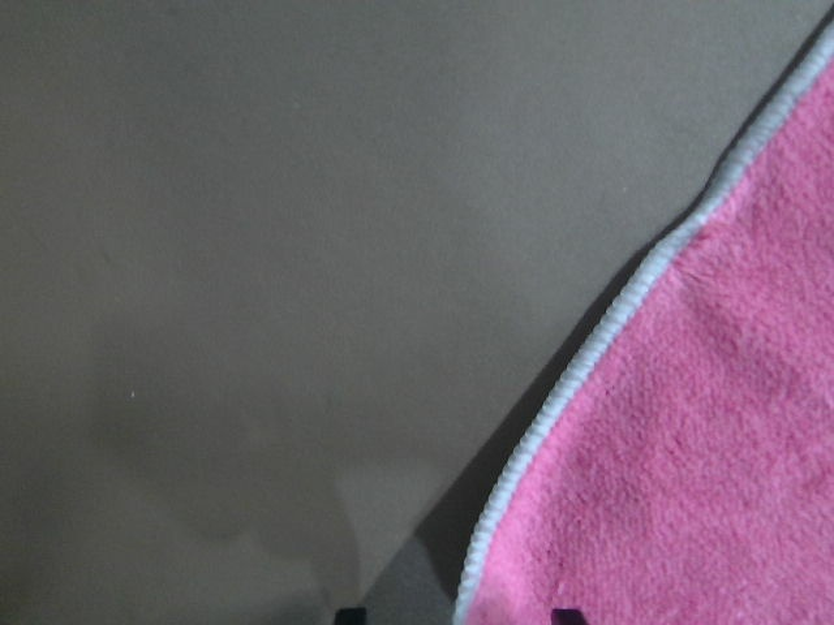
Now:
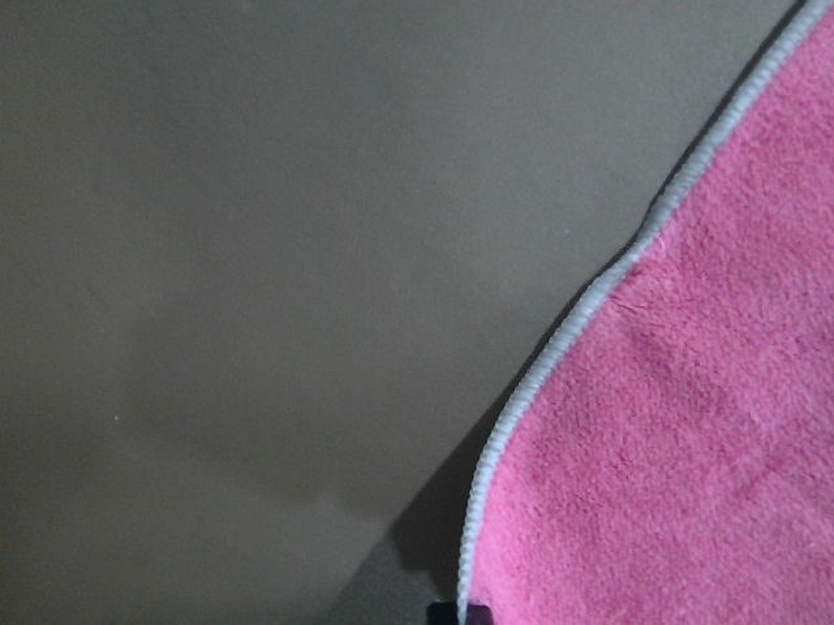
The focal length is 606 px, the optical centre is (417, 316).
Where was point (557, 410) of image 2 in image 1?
[610, 389]
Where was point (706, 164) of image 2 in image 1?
[785, 116]
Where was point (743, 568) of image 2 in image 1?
[810, 569]
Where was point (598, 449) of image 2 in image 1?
[653, 432]
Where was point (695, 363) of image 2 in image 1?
[765, 339]
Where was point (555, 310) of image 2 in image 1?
[610, 278]
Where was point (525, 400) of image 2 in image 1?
[578, 379]
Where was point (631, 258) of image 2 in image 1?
[698, 219]
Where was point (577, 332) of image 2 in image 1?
[637, 302]
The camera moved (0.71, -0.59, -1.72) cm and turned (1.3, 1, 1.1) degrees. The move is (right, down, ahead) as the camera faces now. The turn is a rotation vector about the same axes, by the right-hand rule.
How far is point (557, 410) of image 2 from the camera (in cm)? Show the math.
In image 1: (610, 389)
Lens distortion: small
With the camera's turn undone = (610, 389) rotated by (-1.3, -1, -1.1) degrees = (600, 399)
Disparity in x = 600 - 557 = 43 px
Pixels from centre = 600 - 417 = 183 px
Depth = (focal length · move right - pixels from centre · move ahead) / disparity = (606 · 0.71 - 183 · (-1.72)) / 43 = (430.26 - (-314.76)) / 43 = 745.02 / 43 = 17.3 cm
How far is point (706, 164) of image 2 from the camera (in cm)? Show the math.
In image 1: (785, 116)
Lens distortion: small
With the camera's turn undone = (785, 116) rotated by (-1.3, -1, -1.1) degrees = (764, 126)
Disparity in x = 764 - 706 = 58 px
Pixels from centre = 764 - 417 = 347 px
Depth = (focal length · move right - pixels from centre · move ahead) / disparity = (606 · 0.71 - 347 · (-1.72)) / 58 = (430.26 - (-596.84)) / 58 = 1027.1 / 58 = 17.7 cm
